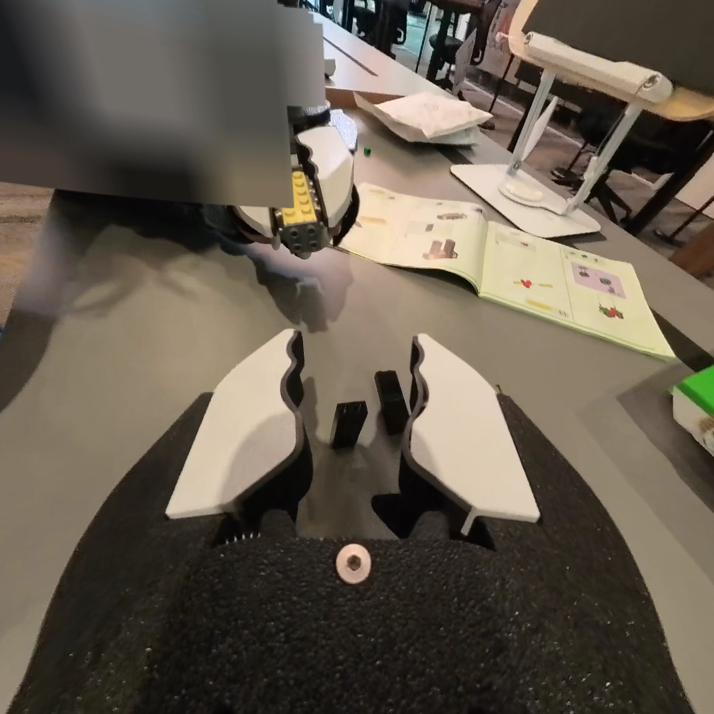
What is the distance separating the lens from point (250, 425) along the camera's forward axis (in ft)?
0.261

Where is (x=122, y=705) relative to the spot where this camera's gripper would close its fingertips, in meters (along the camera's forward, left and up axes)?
(-0.107, 0.029, -0.052)

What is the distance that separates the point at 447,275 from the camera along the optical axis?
33.4 centimetres

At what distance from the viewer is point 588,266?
0.388 m

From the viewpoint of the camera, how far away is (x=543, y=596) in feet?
0.152

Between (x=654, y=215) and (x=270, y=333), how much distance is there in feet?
7.049

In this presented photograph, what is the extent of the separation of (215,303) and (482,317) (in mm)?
251

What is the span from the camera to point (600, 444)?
23.0cm

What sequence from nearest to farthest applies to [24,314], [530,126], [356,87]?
[24,314] < [530,126] < [356,87]

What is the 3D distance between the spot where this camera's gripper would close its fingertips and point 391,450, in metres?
0.095

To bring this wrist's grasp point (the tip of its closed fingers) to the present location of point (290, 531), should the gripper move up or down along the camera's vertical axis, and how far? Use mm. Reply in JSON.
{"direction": "down", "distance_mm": 43}

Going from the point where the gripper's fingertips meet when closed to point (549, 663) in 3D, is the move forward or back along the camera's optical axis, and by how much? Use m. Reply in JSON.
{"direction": "back", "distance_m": 0.103}

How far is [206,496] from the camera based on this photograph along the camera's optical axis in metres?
0.063

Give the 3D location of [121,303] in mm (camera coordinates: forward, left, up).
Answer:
(239, 188, 43)

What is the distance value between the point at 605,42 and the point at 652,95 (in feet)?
0.319

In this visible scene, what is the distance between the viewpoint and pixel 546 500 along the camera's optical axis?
0.063 metres

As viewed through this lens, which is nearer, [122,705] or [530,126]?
[122,705]

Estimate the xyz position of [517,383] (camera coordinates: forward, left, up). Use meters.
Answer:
(0.254, -0.136, -0.023)

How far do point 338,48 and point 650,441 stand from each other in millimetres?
1239

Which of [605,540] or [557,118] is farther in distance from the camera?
[557,118]

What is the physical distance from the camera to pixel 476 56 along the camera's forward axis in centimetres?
308.2

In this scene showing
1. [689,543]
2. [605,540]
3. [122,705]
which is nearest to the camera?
[122,705]

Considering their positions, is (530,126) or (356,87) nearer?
(530,126)

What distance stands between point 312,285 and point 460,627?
0.902 ft

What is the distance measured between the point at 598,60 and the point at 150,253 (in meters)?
0.530

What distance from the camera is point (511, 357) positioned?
10.69 inches

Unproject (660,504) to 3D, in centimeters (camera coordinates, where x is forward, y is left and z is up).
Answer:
(20.8, -21.0, -10.2)
